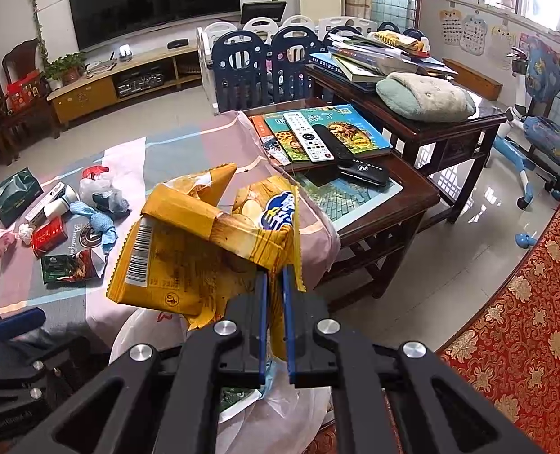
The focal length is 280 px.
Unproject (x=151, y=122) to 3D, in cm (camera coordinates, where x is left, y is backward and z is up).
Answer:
(95.5, -178.8, 76.2)

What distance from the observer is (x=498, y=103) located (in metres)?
2.241

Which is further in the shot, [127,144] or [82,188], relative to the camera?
[127,144]

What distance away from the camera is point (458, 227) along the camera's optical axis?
3.400ft

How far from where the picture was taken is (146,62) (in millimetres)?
1838

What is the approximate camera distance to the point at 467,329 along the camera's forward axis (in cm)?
39.5

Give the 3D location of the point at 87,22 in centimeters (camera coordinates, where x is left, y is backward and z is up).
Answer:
(178.4, -153.2, 183.2)

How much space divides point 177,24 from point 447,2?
3276 mm

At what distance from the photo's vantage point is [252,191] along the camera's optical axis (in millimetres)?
158

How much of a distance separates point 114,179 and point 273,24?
2213 millimetres

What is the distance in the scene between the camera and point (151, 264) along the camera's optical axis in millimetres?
147

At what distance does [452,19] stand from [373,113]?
3414 millimetres

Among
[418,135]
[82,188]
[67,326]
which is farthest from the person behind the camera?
[418,135]

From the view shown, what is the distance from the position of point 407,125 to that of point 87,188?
69.6 cm

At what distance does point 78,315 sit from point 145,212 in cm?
34.4

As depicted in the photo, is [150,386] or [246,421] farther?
[246,421]

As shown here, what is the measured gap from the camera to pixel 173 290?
5.88 inches

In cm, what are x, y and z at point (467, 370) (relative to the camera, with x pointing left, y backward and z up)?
(-31.3, -34.2, -25.1)

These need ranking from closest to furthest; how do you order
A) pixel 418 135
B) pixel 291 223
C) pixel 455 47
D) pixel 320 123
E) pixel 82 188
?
pixel 291 223 → pixel 82 188 → pixel 418 135 → pixel 320 123 → pixel 455 47

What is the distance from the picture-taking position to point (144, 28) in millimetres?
1867

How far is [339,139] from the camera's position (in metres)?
0.591

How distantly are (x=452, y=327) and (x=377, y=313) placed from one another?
27.5cm

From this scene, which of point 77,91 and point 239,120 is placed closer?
point 239,120
